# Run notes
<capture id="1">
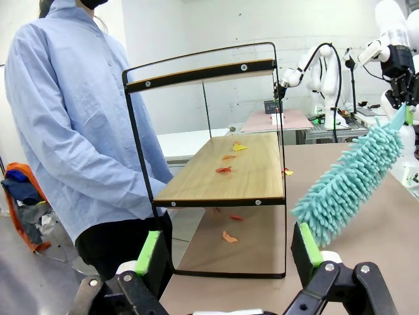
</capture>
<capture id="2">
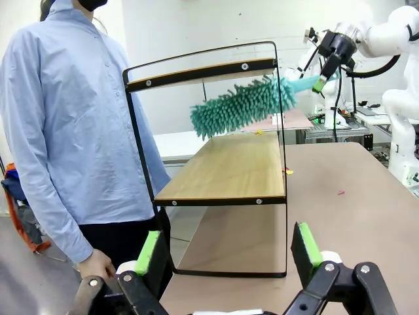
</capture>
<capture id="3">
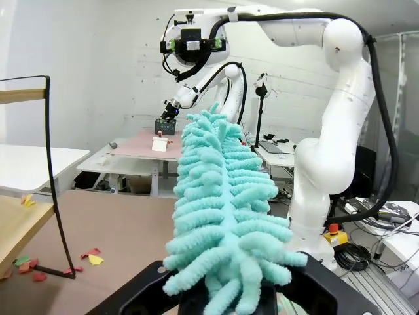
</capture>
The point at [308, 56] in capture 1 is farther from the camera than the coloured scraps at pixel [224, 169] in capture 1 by 121.9 cm.
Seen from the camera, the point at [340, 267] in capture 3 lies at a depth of 63.9 cm.
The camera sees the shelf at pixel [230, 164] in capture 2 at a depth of 46.5 cm.
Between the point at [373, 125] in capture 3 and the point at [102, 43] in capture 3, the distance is 370.8 cm.
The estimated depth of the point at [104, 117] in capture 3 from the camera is 287.3 cm.
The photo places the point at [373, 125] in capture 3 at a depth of 259.1 cm.
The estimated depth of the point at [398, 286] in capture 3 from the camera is 51.2 cm.
